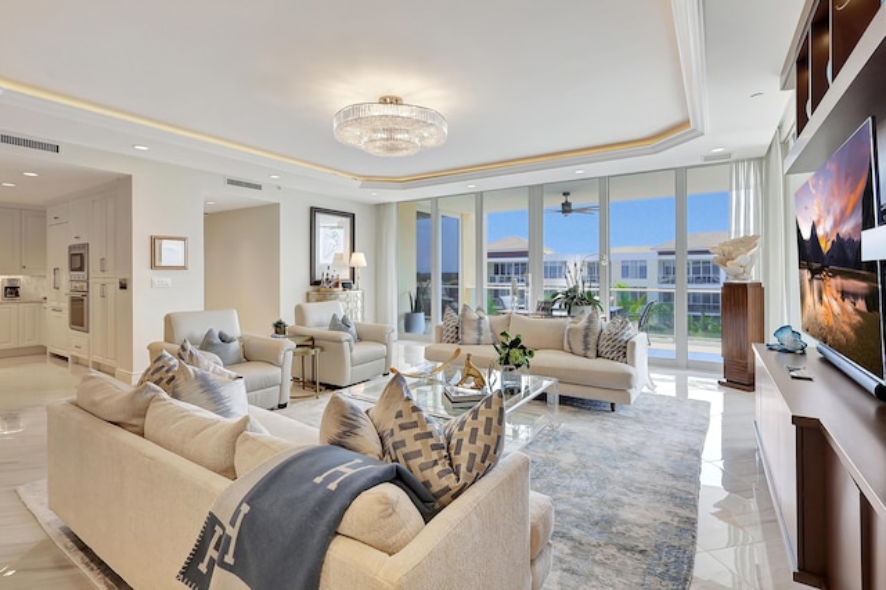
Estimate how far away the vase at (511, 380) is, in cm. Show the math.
Endpoints: (511, 365), (511, 395)
Actual size: about 23.2 cm
Apparent size = 395 - 365 = 30 px
Focal length: about 450 px
Depth = focal length * actual size / apparent size = 450 * 23.2 / 30 = 348.0 cm
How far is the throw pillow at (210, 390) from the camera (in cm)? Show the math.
Endpoints: (172, 384), (248, 404)
Actual size: about 33.2 cm
Apparent size = sqrt((248 - 172)^2 + (404 - 384)^2) = 79 px
Depth = focal length * actual size / apparent size = 450 * 33.2 / 79 = 189.1 cm
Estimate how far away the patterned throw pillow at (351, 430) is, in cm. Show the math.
Endpoints: (319, 428), (382, 446)
Actual size: about 19.2 cm
Apparent size = sqrt((382 - 319)^2 + (446 - 428)^2) = 66 px
Depth = focal length * actual size / apparent size = 450 * 19.2 / 66 = 130.9 cm
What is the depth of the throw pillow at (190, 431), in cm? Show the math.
Endpoints: (143, 424), (235, 448)
Actual size: about 30.8 cm
Apparent size = sqrt((235 - 143)^2 + (448 - 424)^2) = 95 px
Depth = focal length * actual size / apparent size = 450 * 30.8 / 95 = 145.9 cm
